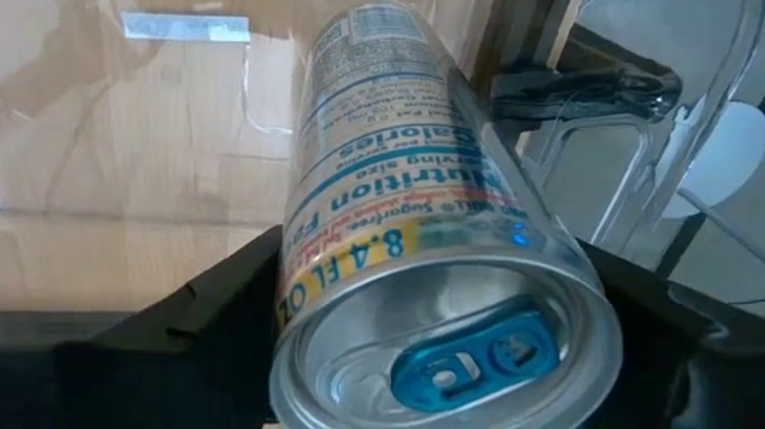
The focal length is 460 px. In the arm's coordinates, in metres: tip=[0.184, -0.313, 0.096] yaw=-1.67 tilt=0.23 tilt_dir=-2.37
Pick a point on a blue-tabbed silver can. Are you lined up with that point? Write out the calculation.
Blue-tabbed silver can: pixel (407, 245)
Going straight down, the gripper lands at: (406, 252)
Gap right in the picture ≈ -0.010 m
Gap up in the picture ≈ 0.027 m
Picture right, in the arm's axes = (cos(yaw), sin(yaw)) = (cos(-1.67), sin(-1.67)) = (-0.099, -0.995)
Picture up, in the arm's axes = (-sin(yaw), cos(yaw)) = (0.995, -0.099)
Move = gap right × picture right + gap up × picture up = -0.010 × (-0.099, -0.995) + 0.027 × (0.995, -0.099) = (0.028, 0.007) m
Goal = tip + move = (0.184, -0.313) + (0.028, 0.007) = (0.212, -0.306) m
Distance to move = √(0.028² + 0.007²) = 0.029 m
Lined up (within 0.02 m)? 0.029 ≥ 0.02, so no
